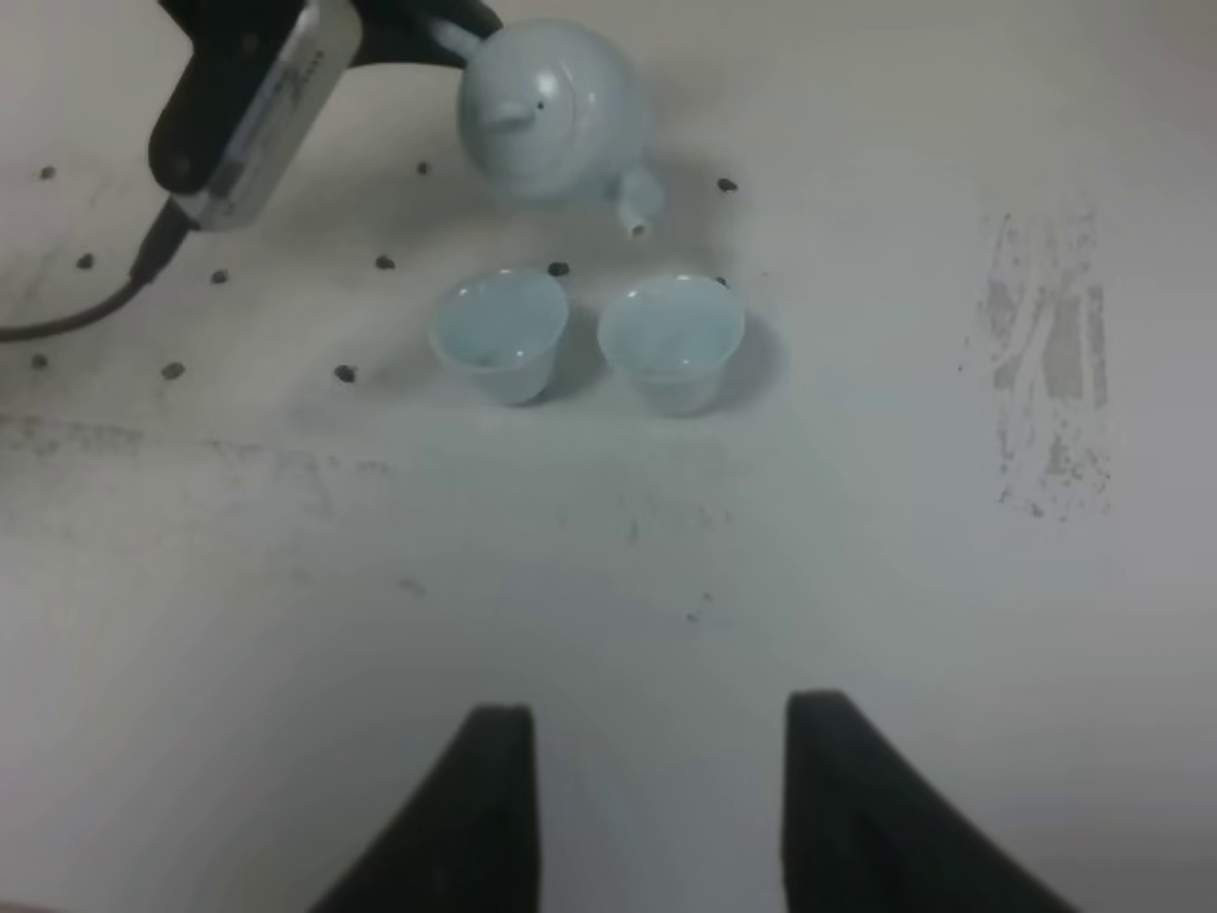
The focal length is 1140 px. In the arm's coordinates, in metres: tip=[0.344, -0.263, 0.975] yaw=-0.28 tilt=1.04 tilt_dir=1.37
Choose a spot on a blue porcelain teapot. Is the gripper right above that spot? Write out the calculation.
Blue porcelain teapot: at (554, 113)
Going straight down, the gripper lands: below the image
Error right in the image ≈ -0.042 m
Error up in the image ≈ 0.304 m
Image right, in the arm's axes = (cos(yaw), sin(yaw)) = (cos(-0.28), sin(-0.28)) = (0.961, -0.276)
Image up, in the arm's axes = (-sin(yaw), cos(yaw)) = (0.276, 0.961)
Move = error right × image right + error up × image up = -0.042 × (0.961, -0.276) + 0.304 × (0.276, 0.961) = (0.044, 0.304) m
Goal = tip + move = (0.344, -0.263) + (0.044, 0.304) = (0.388, 0.041) m
Distance to move = √(0.044² + 0.304²) = 0.307 m
Lined up (within 0.02 m)? 0.307 ≥ 0.02, so no
